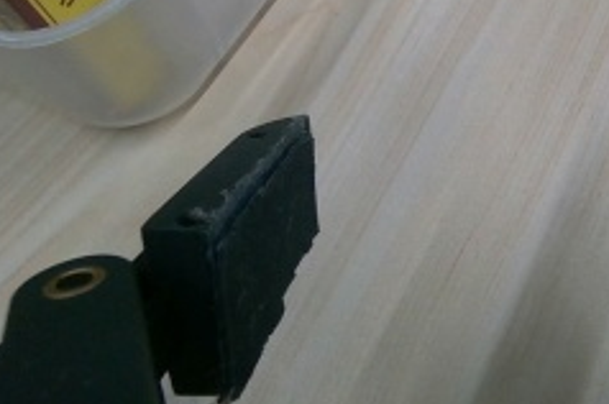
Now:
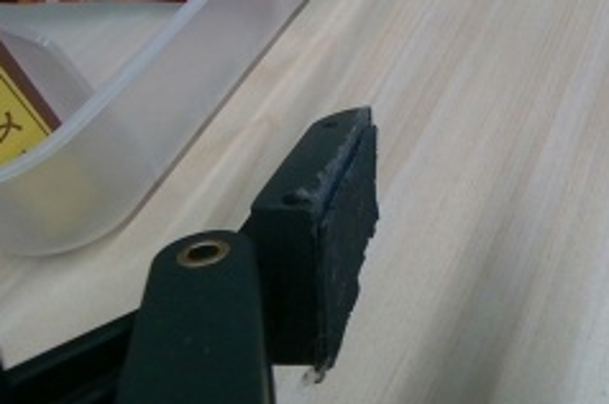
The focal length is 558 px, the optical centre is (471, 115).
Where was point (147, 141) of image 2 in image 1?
[209, 15]
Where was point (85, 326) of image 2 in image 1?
[160, 196]
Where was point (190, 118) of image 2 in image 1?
out of view
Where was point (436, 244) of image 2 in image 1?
[502, 129]
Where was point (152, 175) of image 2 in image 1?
[215, 53]
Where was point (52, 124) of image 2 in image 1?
out of view
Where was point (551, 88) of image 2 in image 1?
out of view
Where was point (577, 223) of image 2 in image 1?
out of view
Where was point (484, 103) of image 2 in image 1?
out of view
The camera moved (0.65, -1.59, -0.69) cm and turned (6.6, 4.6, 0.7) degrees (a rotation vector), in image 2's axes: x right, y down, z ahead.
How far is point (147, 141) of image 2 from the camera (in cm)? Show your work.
Match in image 1: (209, 15)
Lens distortion: small
Corrected for the turn = (209, 15) rotated by (-6.6, -4.6, -0.7) degrees = (155, 81)
Parallax in y = 81 − 141 = -60 px
Pixels from centre = 81 − 115 = -34 px
Depth = (focal length × move down − pixels from centre × move ahead) ÷ parallax = (558 × (-1.59) − (-34) × (-0.69)) ÷ (-60) = (-887.22 − 23.46) ÷ (-60) = -910.68 ÷ (-60) = 15.2 cm
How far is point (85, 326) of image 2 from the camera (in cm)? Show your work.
Match in image 1: (160, 196)
Lens distortion: small
Corrected for the turn = (160, 196) rotated by (-6.6, -4.6, -0.7) degrees = (91, 273)
Parallax in y = 273 − 326 = -53 px
Pixels from centre = 273 − 115 = 158 px
Depth = (focal length × move down − pixels from centre × move ahead) ÷ parallax = (558 × (-1.59) − 158 × (-0.69)) ÷ (-53) = (-887.22 − (-109.02)) ÷ (-53) = -778.2 ÷ (-53) = 14.7 cm
